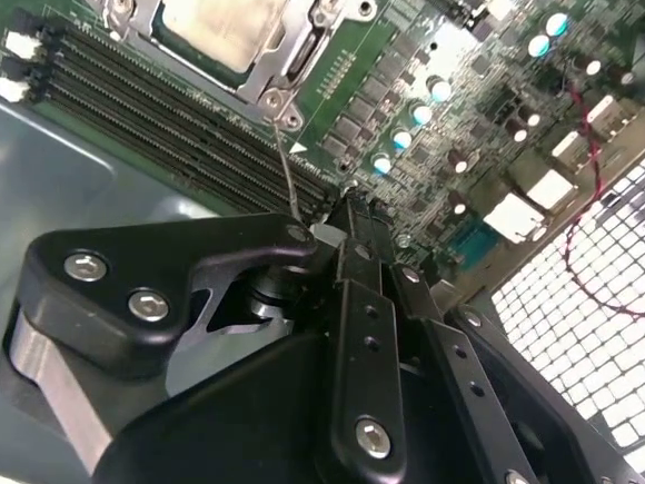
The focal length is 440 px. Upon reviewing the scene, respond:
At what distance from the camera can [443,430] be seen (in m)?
0.08

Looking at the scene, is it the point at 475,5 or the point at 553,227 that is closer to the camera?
the point at 475,5

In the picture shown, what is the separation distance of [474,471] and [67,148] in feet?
0.69

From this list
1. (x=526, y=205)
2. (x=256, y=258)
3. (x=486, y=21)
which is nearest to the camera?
(x=256, y=258)

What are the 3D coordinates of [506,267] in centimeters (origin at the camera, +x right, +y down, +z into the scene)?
(8.6, 1.2, 20.3)

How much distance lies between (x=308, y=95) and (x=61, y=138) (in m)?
0.12

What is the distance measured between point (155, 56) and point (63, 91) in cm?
4.6

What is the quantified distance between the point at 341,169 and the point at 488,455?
163mm

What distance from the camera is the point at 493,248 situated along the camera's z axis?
21.7 centimetres

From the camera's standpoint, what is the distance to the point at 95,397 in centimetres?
6.4

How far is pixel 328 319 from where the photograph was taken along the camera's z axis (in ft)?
0.30

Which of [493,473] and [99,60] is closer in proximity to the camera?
[493,473]

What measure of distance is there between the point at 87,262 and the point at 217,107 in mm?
144

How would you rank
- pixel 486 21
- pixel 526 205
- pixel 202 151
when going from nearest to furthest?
pixel 486 21 < pixel 526 205 < pixel 202 151

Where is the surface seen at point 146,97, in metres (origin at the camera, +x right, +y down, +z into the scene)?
(-0.079, -0.065, 0.197)

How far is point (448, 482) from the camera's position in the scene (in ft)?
0.22

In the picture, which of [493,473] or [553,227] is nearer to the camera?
[493,473]

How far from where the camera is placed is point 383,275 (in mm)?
124

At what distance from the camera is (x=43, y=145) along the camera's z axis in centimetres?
20.0

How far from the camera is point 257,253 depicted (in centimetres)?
9.8

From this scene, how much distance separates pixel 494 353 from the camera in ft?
0.34

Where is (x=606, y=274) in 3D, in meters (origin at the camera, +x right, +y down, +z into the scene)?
(0.103, 0.012, 0.156)

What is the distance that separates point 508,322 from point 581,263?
38 millimetres
